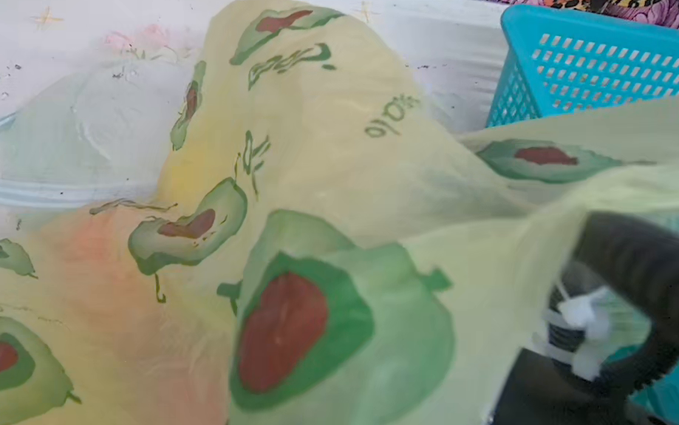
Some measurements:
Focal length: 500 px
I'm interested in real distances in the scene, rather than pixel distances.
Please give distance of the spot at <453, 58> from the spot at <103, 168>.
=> About 37.3 centimetres, straight-line.
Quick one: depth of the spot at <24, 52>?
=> I'd say 38.1 centimetres.
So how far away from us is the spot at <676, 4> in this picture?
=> It's roughly 70.5 centimetres from the lens.
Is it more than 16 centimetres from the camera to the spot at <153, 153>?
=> yes
